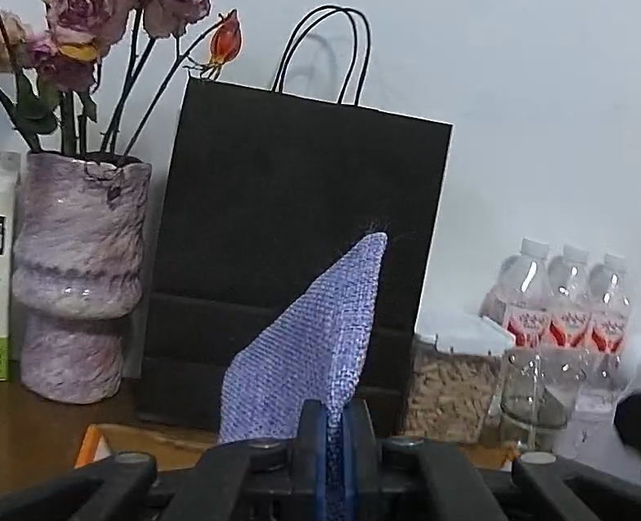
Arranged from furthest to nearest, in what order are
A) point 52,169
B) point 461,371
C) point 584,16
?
point 584,16, point 461,371, point 52,169

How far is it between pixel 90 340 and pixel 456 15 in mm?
529

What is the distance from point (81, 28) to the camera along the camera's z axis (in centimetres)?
41.0

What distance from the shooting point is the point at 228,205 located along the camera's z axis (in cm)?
55.1

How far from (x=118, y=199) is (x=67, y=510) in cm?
48.5

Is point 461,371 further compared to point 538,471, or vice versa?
point 461,371

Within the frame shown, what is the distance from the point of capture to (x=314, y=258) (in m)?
0.568

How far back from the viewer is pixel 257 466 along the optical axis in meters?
0.098

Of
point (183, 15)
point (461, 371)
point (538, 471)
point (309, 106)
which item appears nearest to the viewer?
point (538, 471)

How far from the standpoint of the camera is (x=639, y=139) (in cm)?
70.1

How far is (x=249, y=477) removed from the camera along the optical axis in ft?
0.308

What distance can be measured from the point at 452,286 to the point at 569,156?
0.217 metres

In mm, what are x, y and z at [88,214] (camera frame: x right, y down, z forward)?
(-209, -42, 518)

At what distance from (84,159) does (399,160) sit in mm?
289

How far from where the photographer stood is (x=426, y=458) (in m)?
0.097

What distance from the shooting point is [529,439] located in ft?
1.980

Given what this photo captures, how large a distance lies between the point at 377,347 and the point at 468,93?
30.9 cm

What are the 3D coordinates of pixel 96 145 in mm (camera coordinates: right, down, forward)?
(-217, -111, 552)

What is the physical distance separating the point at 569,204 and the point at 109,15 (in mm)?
562

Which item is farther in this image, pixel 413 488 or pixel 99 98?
pixel 99 98

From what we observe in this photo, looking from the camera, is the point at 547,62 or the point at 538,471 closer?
the point at 538,471

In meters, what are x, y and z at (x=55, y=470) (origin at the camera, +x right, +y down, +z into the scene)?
(-0.219, 0.172, 0.445)

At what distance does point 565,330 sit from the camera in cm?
68.2
